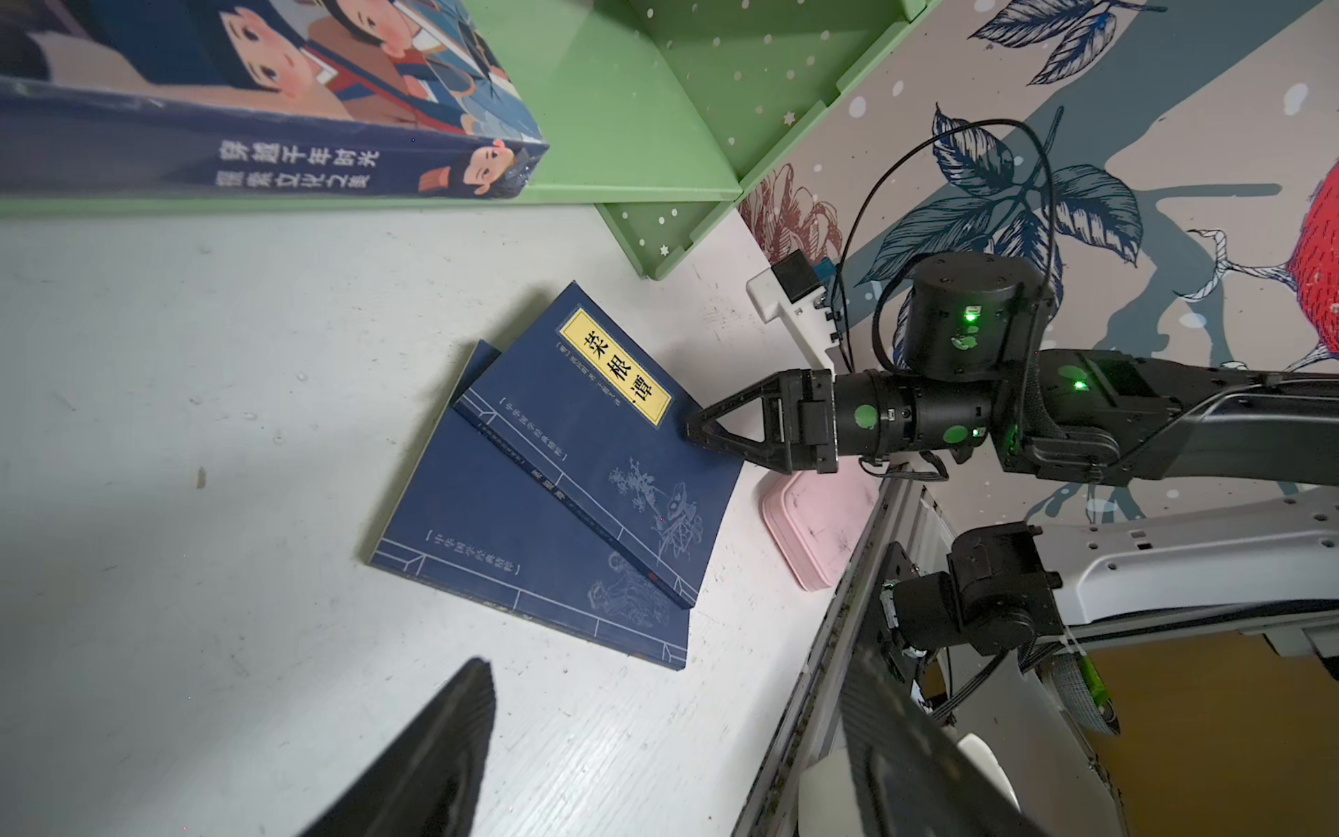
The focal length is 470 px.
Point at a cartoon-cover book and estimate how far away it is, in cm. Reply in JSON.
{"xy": [155, 97], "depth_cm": 9.0}
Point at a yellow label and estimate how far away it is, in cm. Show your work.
Pixel: (588, 338)
Edge pixels: (569, 319), (664, 413)
Size in pixels = √((664 - 569)² + (413 - 319)²) = 134 px
Physical size ≈ 9.4 cm
Depth = focal length × physical size / size in pixels = 470 × 9.4 / 134 = 33.0 cm
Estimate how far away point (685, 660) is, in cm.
29.2
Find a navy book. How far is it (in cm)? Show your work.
Pixel: (574, 402)
Edge pixels: (514, 344), (714, 540)
Size in pixels = √((714 - 514)² + (540 - 344)²) = 280 px
Physical size ≈ 18.6 cm
Depth = focal length × physical size / size in pixels = 470 × 18.6 / 280 = 31.2 cm
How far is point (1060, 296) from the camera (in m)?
0.580
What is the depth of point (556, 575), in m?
0.258
